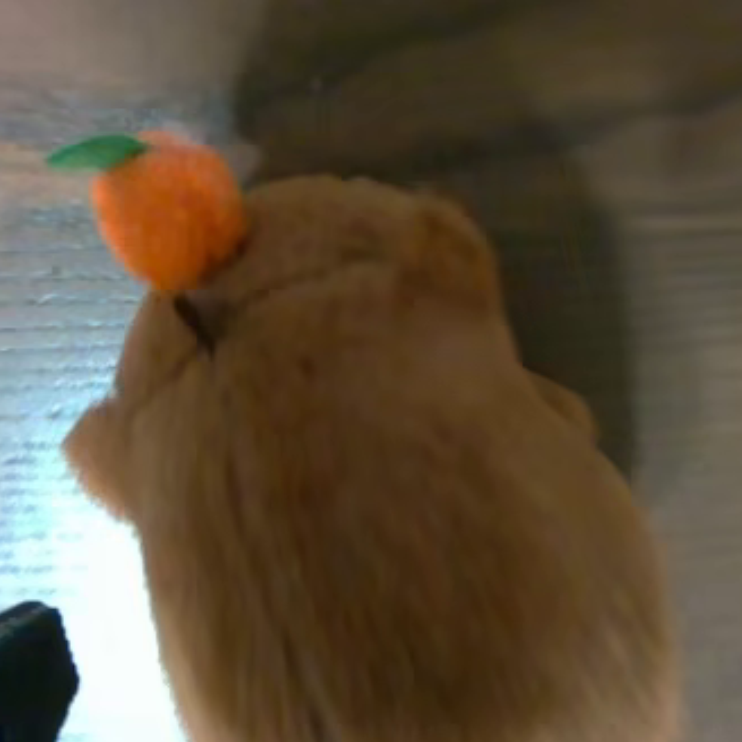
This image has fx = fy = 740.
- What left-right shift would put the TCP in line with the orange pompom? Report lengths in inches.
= 1.2 to the left
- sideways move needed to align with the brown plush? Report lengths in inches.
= 0.2 to the left
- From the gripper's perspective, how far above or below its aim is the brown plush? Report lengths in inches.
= 0.9 up
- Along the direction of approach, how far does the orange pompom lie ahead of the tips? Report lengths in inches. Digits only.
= 1.1
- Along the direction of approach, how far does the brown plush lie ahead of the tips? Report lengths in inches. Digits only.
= 0.3
